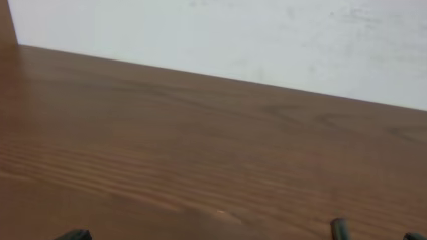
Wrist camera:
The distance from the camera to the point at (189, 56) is 25.7 in.
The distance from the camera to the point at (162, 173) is 15.1 in.
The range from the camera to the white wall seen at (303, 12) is 21.9 in.
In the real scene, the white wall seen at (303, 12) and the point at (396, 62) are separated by 7.2 in, point to point.
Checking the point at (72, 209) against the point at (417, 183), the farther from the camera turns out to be the point at (417, 183).
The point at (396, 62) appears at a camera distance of 21.5 in.
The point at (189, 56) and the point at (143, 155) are 11.6 in apart.
